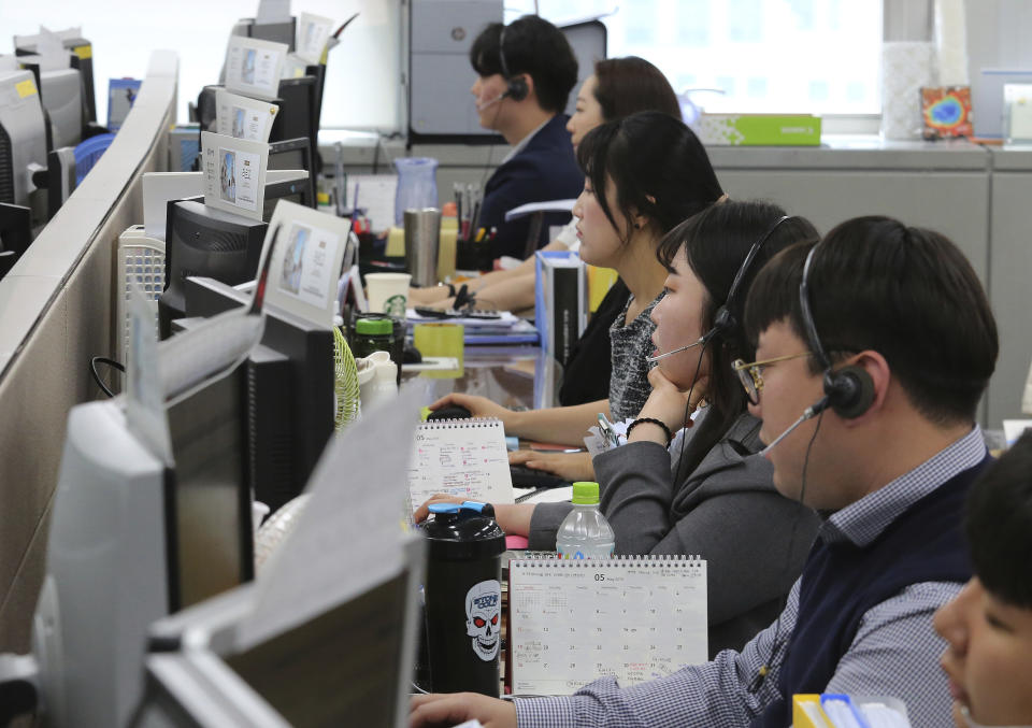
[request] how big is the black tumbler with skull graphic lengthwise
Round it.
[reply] 0.2 m
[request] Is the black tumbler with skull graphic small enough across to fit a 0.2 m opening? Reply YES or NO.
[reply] YES
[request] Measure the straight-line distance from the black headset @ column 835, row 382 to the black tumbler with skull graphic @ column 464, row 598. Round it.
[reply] 0.5 m
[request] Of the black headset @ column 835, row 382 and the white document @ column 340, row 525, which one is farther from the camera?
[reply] the black headset
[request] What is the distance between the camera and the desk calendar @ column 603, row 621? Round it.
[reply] 2.2 m
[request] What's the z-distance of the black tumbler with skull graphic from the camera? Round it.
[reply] 2.1 m
